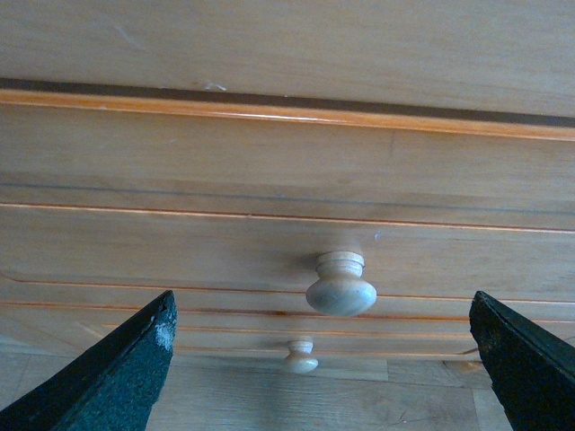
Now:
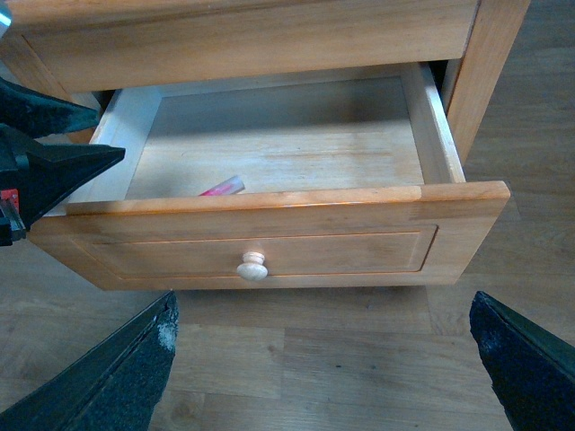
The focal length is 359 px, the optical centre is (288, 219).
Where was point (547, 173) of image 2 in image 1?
out of view
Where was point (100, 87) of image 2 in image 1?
out of view
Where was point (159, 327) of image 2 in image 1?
on the gripper
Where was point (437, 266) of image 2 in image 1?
out of view
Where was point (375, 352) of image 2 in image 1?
out of view
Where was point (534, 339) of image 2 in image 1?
on the gripper
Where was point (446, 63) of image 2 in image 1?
out of view
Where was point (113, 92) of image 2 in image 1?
out of view
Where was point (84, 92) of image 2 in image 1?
out of view
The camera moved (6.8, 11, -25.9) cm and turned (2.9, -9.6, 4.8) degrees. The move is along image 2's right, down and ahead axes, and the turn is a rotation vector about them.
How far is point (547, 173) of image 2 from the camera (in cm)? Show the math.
Same point in image 1: out of view, so can't triangulate
Estimated depth ~ 71.0 cm
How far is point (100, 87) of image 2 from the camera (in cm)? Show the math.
Same point in image 1: out of view, so can't triangulate
Estimated depth ~ 34.2 cm
